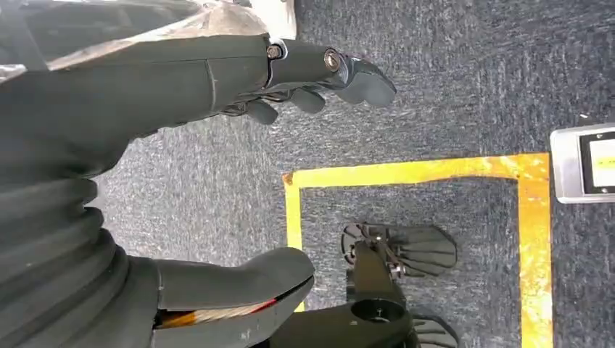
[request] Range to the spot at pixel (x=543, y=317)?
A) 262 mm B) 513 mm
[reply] B
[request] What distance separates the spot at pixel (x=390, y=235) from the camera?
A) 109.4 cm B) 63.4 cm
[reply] B
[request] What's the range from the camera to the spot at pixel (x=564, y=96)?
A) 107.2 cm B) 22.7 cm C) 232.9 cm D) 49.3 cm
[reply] D
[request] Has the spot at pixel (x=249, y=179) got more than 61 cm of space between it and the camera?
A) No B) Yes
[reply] B
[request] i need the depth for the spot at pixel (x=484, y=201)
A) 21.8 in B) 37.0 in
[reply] A
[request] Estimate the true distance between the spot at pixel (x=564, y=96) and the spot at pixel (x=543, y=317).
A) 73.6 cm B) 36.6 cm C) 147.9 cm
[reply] B
